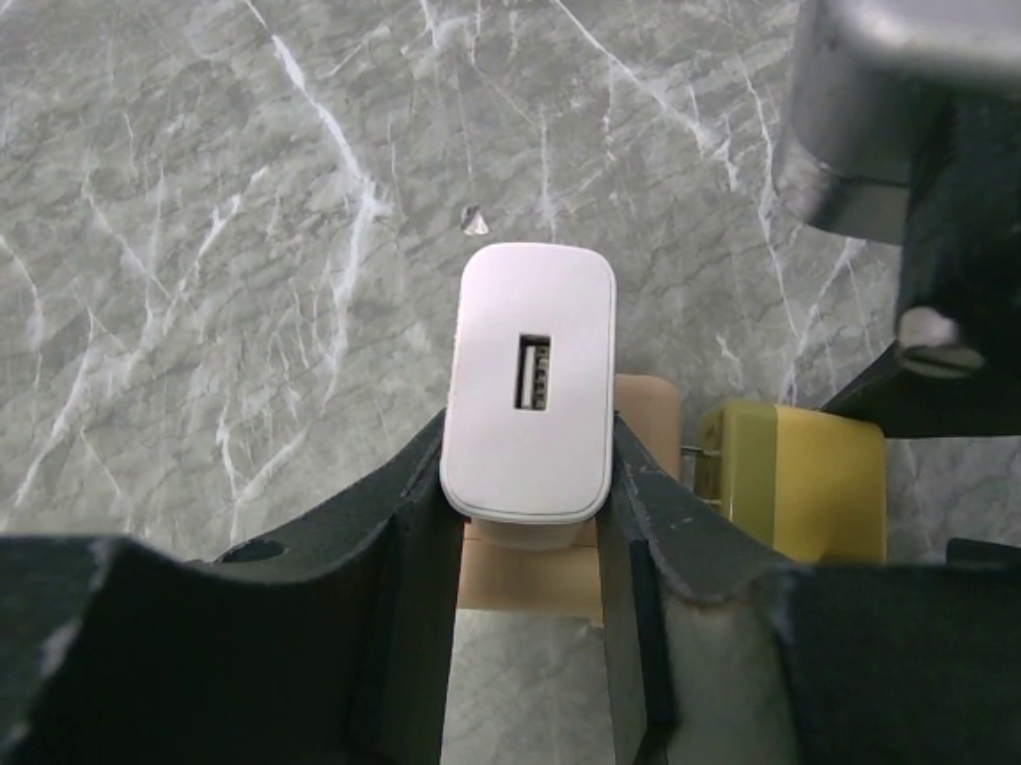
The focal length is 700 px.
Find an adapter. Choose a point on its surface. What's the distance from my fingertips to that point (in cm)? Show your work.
Where the fingertips would meet: at (537, 427), depth: about 14.9 cm
Adapter: at (529, 418), depth: about 11.0 cm
Ahead = object depth - fingertip depth = 11.0 - 14.9 = -3.9 cm
Right of the fingertips: about 0.0 cm
Down from the fingertips: about -0.6 cm
Straight-line distance = sqrt(ahead^2 + right^2 + down^2) = sqrt((-3.9)^2 + 0.0^2 + (-0.6)^2) = 3.9 cm
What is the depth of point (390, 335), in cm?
23.8
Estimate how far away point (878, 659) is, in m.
0.03
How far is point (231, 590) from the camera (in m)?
0.03
